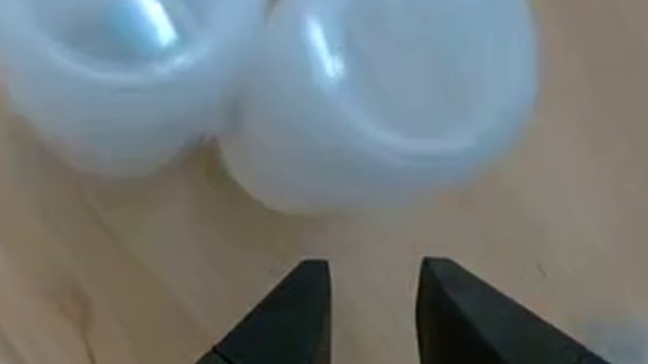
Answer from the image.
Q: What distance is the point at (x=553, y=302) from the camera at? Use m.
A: ~0.153 metres.
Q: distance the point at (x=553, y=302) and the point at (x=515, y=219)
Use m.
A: ~0.019 metres.
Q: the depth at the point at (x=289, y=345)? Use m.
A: ~0.076 metres.
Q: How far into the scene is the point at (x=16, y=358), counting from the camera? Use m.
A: ~0.250 metres.
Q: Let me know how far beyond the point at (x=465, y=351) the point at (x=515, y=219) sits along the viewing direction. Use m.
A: ~0.064 metres.
